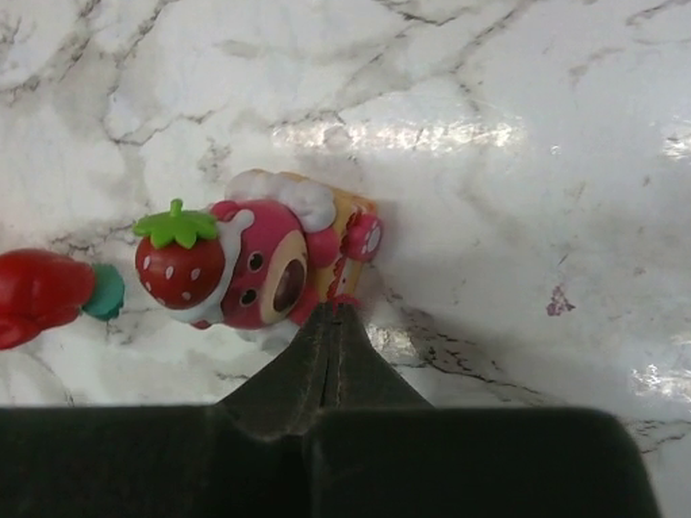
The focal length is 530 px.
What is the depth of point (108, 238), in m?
0.224
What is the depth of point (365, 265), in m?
0.174
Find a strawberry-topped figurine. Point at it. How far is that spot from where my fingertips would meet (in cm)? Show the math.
Where the fingertips would meet: at (336, 318), depth ~ 14.9 cm
Strawberry-topped figurine: at (248, 264), depth ~ 13.1 cm
Forward = object depth - fingertip depth = 13.1 - 14.9 = -1.8 cm
Right of the fingertips ~ -2.1 cm
Down from the fingertips ~ -1.6 cm
Distance = sqrt(forward**2 + right**2 + down**2) = sqrt((-1.8)**2 + (-2.1)**2 + (-1.6)**2) = 3.2 cm
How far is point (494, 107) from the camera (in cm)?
15.5
